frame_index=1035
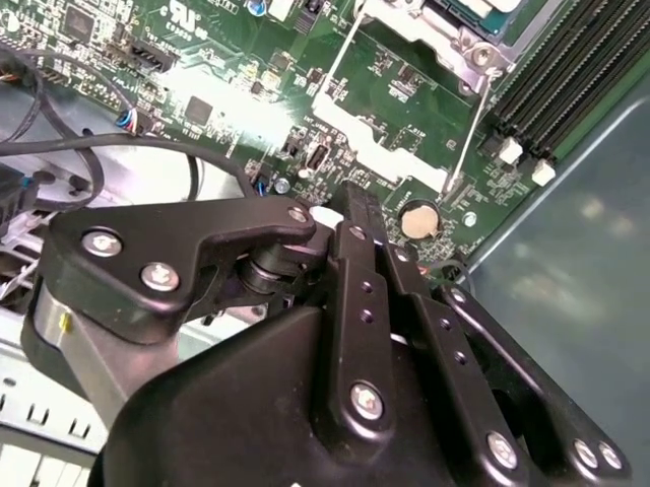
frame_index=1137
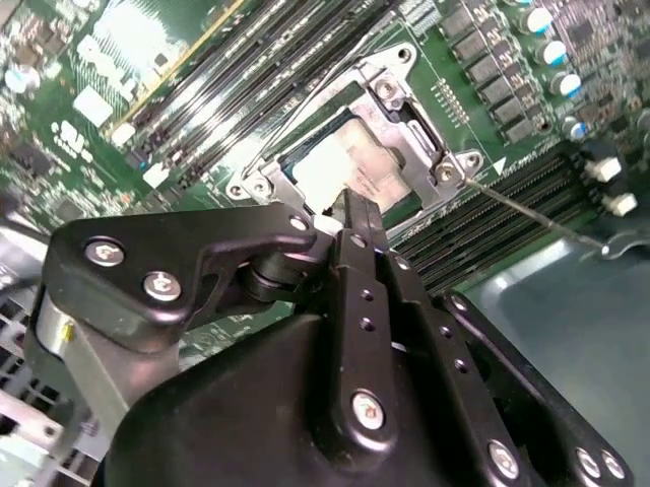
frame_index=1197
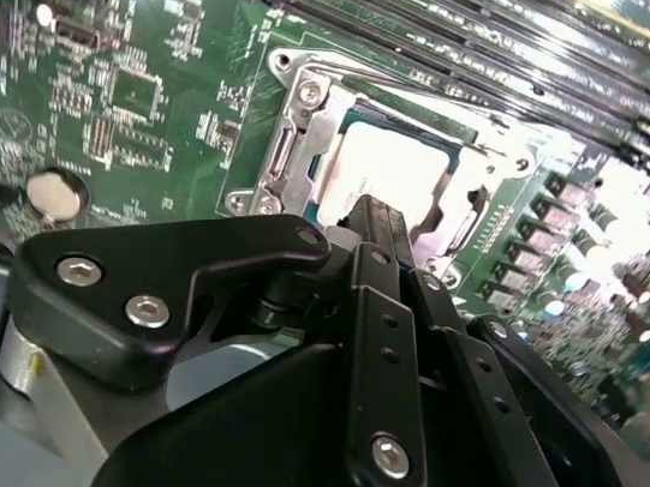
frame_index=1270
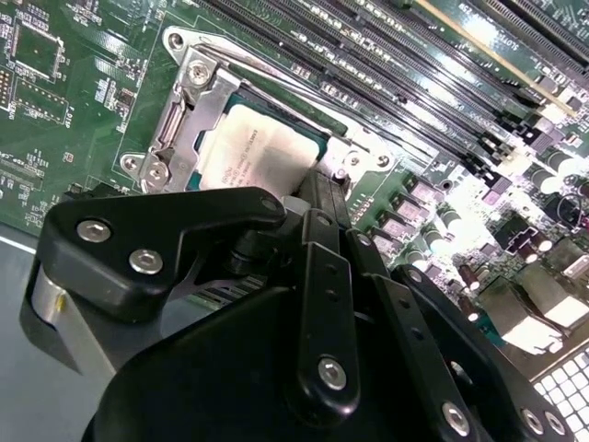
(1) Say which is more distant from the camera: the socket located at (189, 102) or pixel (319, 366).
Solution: My answer is the socket located at (189, 102).
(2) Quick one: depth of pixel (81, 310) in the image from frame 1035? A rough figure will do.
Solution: 7 cm from the camera.
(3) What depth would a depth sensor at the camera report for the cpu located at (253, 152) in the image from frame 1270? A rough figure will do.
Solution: That's 15 cm.
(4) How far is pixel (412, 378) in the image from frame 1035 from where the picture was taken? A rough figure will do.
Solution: 8 cm, roughly.
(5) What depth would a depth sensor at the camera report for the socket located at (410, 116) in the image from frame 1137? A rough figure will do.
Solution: Approximately 17 cm.
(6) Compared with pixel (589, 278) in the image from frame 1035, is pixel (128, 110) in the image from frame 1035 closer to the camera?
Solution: Yes.
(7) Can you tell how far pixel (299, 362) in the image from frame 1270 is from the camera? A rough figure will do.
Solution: 6 cm.
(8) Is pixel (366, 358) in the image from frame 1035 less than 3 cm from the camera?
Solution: No.
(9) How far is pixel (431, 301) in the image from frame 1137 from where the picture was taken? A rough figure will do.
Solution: Roughly 12 cm.
